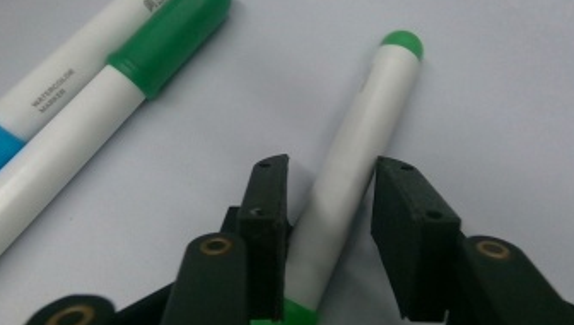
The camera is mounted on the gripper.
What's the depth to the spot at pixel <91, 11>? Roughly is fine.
Maybe 5 inches.
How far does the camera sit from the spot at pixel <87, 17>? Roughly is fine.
I'd estimate 5 inches.
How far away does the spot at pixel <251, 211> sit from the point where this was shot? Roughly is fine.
3 inches, roughly.
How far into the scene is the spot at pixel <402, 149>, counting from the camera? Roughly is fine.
Looks like 5 inches.
